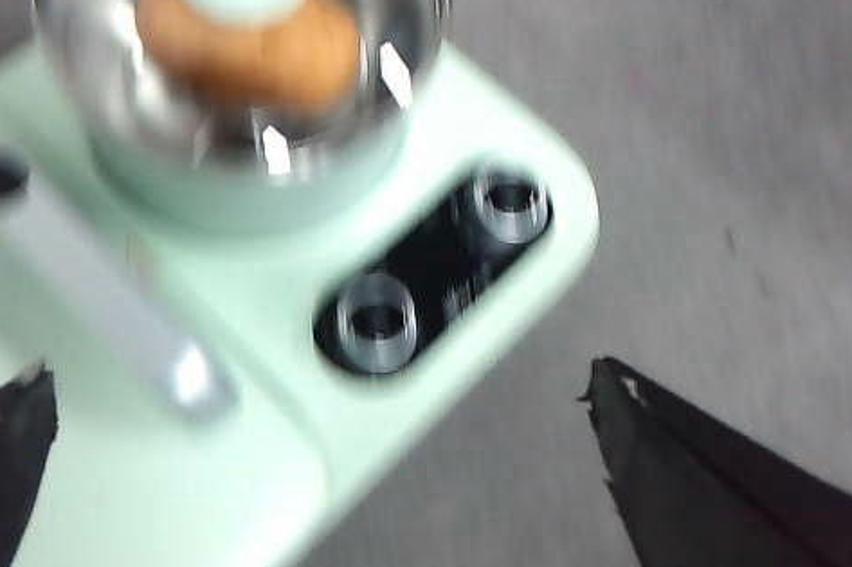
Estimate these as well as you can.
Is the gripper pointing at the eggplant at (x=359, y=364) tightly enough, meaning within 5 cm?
No eggplant visible.
